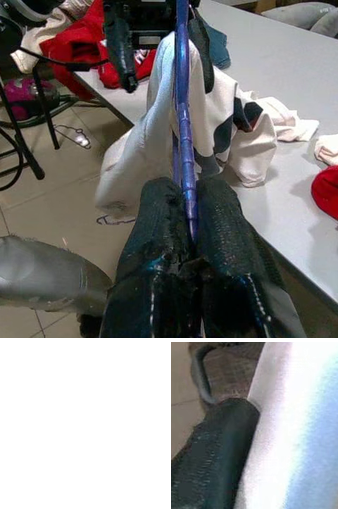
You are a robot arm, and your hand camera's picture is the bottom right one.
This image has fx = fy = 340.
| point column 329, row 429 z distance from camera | 73 mm |
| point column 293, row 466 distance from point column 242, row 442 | 14 mm |
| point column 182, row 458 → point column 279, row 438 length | 20 mm |
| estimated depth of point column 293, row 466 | 68 mm |
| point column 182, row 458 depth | 69 mm |
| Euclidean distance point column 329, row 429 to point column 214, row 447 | 25 mm |
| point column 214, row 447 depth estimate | 70 mm |
